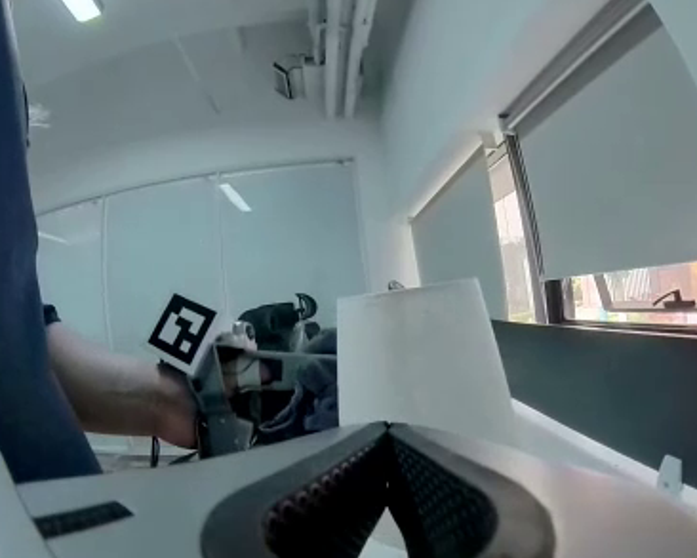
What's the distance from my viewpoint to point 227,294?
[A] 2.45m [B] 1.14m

[A] 2.45m

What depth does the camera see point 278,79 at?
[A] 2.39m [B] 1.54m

[A] 2.39m

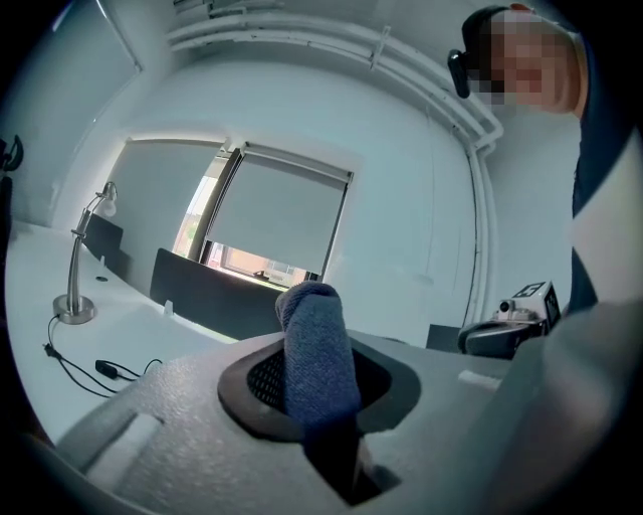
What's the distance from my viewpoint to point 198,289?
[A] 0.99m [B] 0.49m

[B] 0.49m

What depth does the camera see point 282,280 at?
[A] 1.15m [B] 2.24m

[A] 1.15m

